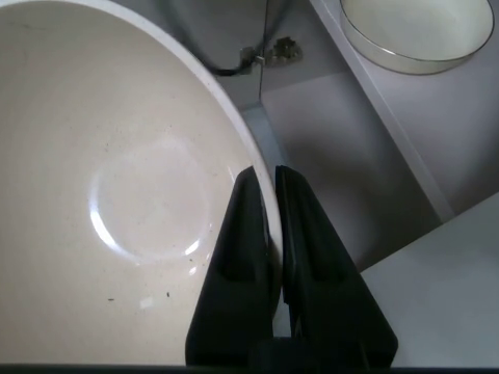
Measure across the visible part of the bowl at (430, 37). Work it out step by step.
Real size ≈ 13.0 cm
Opposite edges: (347, 37), (489, 37)
Size in the image = 489 − 347 = 142 px
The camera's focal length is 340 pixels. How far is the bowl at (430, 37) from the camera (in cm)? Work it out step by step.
Distance from the camera = focal length × real size / size in the image = 340 × 13.0 / 142 = 31.1 cm
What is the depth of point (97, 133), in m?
0.160
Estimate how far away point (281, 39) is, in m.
0.530
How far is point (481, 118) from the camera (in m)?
0.298
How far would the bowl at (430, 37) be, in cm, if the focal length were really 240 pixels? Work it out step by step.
Distance from the camera = focal length × real size / size in the image = 240 × 13.0 / 142 = 22.0 cm
